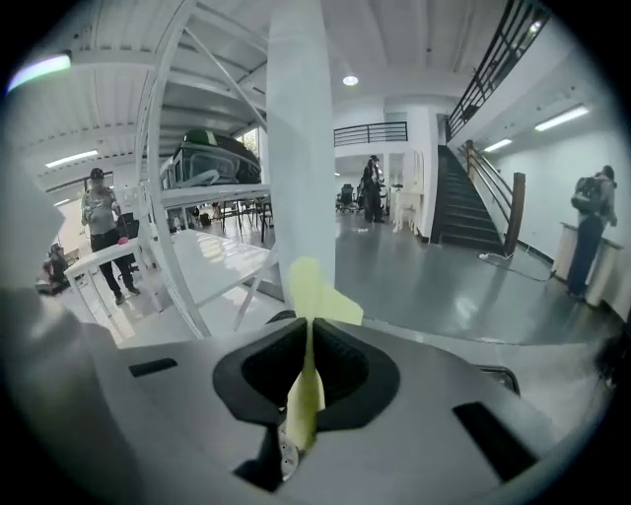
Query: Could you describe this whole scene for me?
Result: This is a wide, fisheye view of a bright indoor space with white walls and a shiny floor. A thick white pillar stands near the middle, with a white metal frame on the left and a dark staircase on the right. A few people are standing around the room, and a gripper is in the foreground.
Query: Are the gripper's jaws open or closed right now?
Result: Closed on a yellowish object
Query: Which is nearer to us in this shot, the spot at pixel (x=427, y=284) or the spot at pixel (x=310, y=230)?
Result: the spot at pixel (x=310, y=230)
Query: Along the viewing direction, how far away is the spot at pixel (x=345, y=336)?
Result: 7.4 cm
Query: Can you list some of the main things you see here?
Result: People, staircase, pillar, white metal frame, railings, lights
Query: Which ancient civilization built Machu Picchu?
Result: Machu Picchu was built by the Inca civilization.
Query: For this image, determine the depth of the spot at pixel (x=308, y=294).
Result: 12.3 cm
Query: what depth is the white post at pixel (x=300, y=148) at
Result: 52.5 cm
